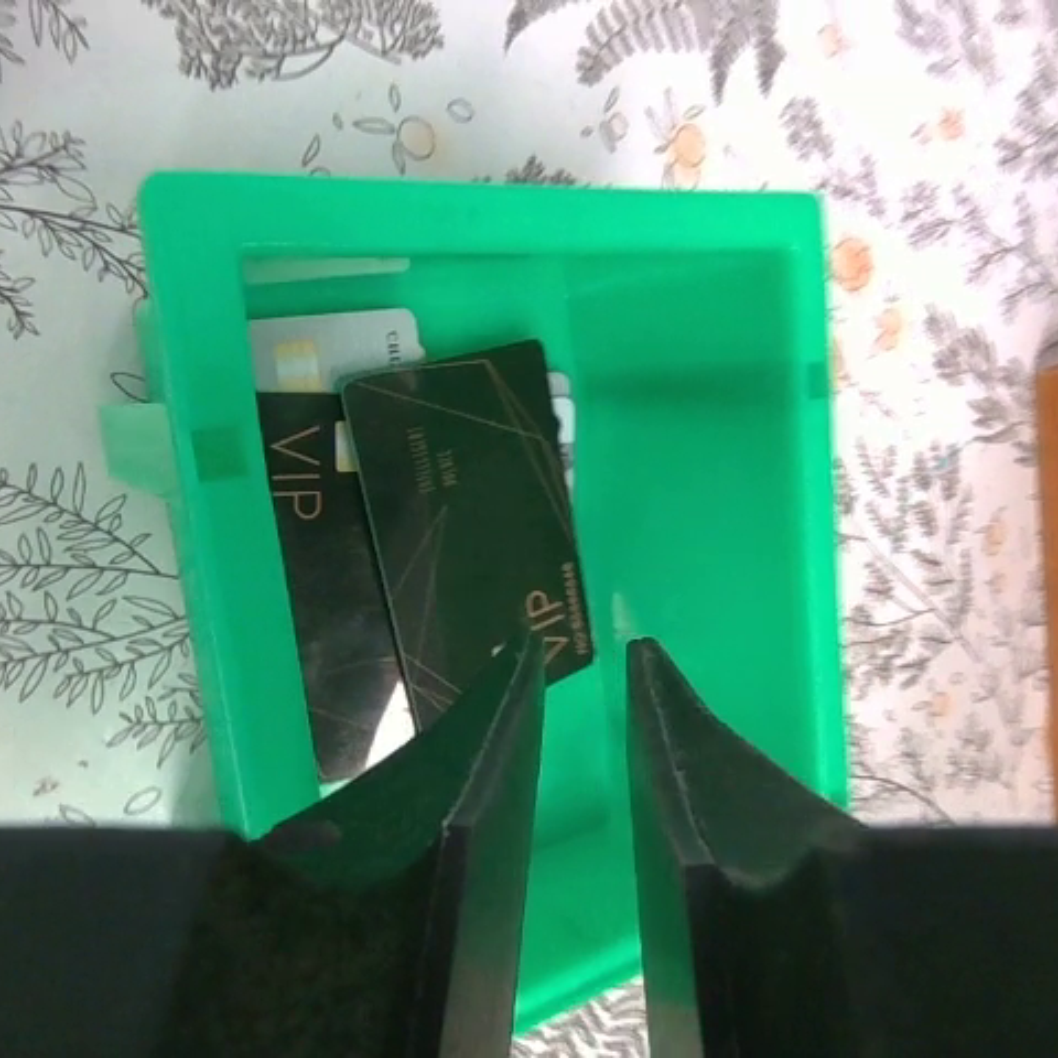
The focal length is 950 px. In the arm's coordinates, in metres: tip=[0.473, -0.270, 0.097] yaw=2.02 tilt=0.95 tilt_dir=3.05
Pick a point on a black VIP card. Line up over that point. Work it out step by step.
Black VIP card: pixel (448, 417)
Spot straight below the gripper: (387, 595)
Gap right in the picture ≈ 0.015 m
Gap up in the picture ≈ 0.040 m
Picture right, in the arm's axes = (cos(yaw), sin(yaw)) = (cos(2.02), sin(2.02)) = (-0.434, 0.901)
Picture up, in the arm's axes = (-sin(yaw), cos(yaw)) = (-0.901, -0.434)
Move = gap right * picture right + gap up * picture up = 0.015 * (-0.434, 0.901) + 0.040 * (-0.901, -0.434) = (-0.043, -0.004) m
New position = tip + move = (0.473, -0.270) + (-0.043, -0.004) = (0.430, -0.274) m
Distance to move = sqrt((-0.043)^2 + (-0.004)^2) = 0.043 m
Lined up already (within 0.02 m)? 0.043 >= 0.02, so no
